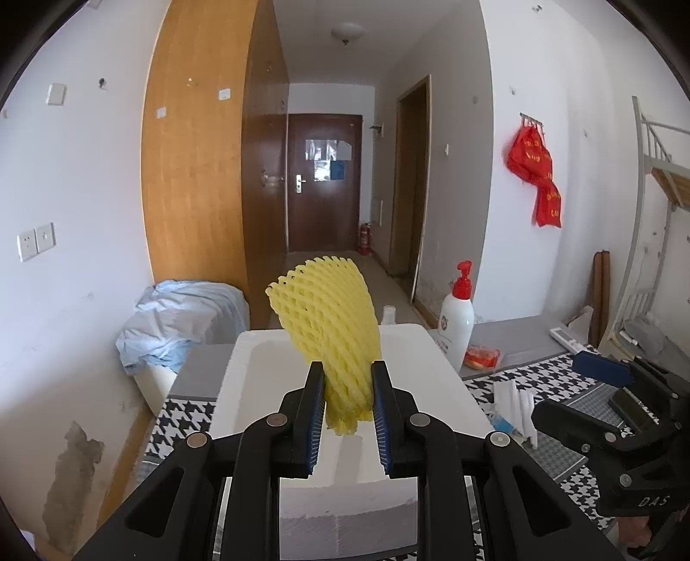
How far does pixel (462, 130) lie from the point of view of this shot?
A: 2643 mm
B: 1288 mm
B
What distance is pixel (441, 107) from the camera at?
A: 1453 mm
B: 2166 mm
A
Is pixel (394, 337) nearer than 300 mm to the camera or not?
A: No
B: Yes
B
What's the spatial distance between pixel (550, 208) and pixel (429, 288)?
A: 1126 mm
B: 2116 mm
A
